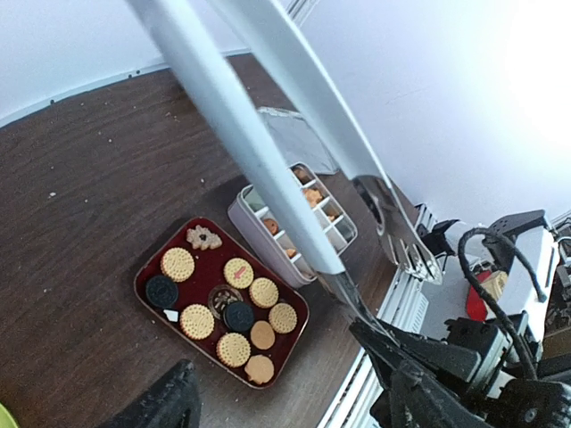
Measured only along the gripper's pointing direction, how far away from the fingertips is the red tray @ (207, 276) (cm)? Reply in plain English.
I'd say 28.7 cm.
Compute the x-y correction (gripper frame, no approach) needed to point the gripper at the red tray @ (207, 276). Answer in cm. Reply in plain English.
Go 13.0 cm left and 15.8 cm down.
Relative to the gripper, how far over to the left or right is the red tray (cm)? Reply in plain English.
Should be 13.0 cm left.
